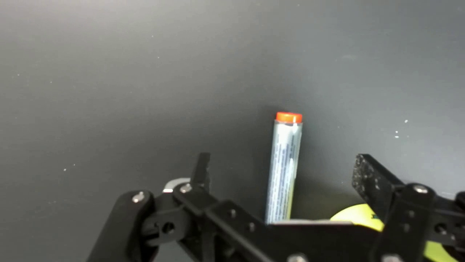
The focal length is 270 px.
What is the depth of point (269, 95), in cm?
19.0
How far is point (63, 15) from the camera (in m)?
0.17
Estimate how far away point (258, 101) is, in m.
0.19
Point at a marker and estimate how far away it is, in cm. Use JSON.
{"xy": [288, 122], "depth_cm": 17.5}
